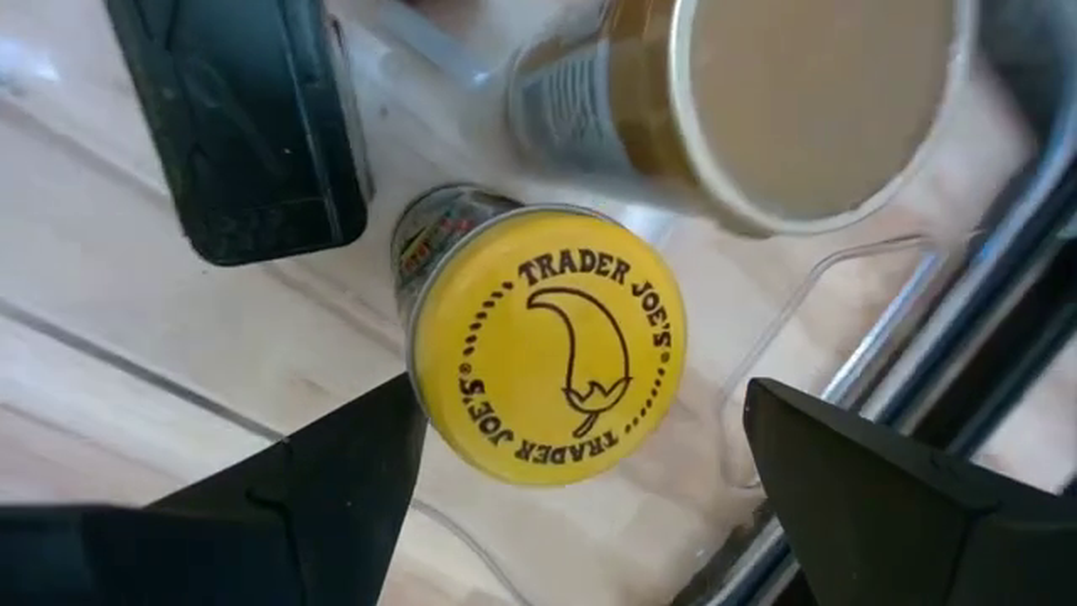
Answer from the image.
Jaw opening for the yellow lid at column 547, row 354?
A) 47 millimetres B) 91 millimetres C) 25 millimetres D) 175 millimetres

A) 47 millimetres

What's the z-distance of the tan-lidded can at column 768, row 103 from the camera?
A) 49 millimetres B) 87 millimetres C) 157 millimetres D) 27 millimetres

B) 87 millimetres

Give me the range from the camera to the yellow lid at column 547, row 354.
A) 91 millimetres B) 186 millimetres

A) 91 millimetres

